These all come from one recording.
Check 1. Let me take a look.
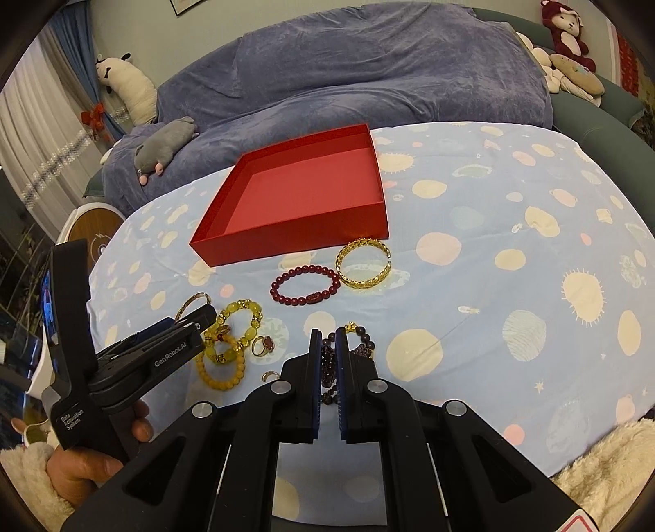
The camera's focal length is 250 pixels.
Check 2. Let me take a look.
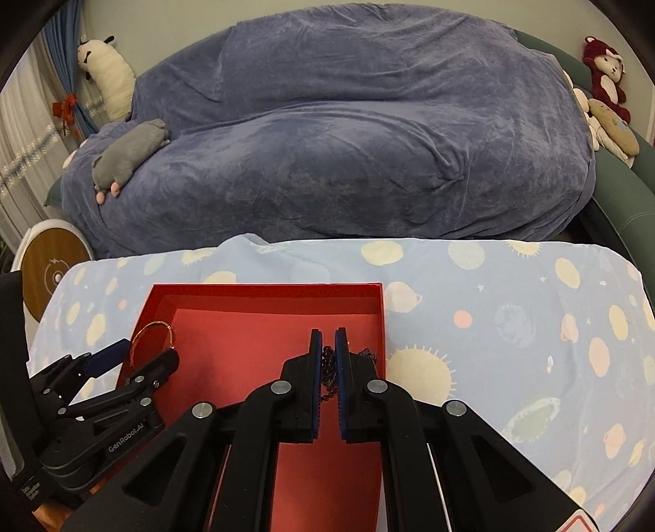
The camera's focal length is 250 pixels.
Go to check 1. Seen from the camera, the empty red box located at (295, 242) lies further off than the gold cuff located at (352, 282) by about 3.9 cm.
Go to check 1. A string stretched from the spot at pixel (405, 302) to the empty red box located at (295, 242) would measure 13.5 cm.
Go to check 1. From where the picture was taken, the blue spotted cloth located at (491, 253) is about 22.0 cm away.
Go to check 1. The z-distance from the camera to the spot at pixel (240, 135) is 88.9 cm.
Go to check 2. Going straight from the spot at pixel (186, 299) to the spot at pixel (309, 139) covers 55.3 cm.
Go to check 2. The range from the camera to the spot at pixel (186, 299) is 24.7 cm.
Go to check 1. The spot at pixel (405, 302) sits 21.8 cm from the camera.
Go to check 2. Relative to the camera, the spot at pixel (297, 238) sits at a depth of 79.7 cm.
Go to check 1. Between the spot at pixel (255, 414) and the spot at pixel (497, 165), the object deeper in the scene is the spot at pixel (497, 165).
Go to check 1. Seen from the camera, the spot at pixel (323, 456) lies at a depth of 15.6 cm.
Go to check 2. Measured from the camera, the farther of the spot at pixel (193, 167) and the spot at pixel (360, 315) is the spot at pixel (193, 167).
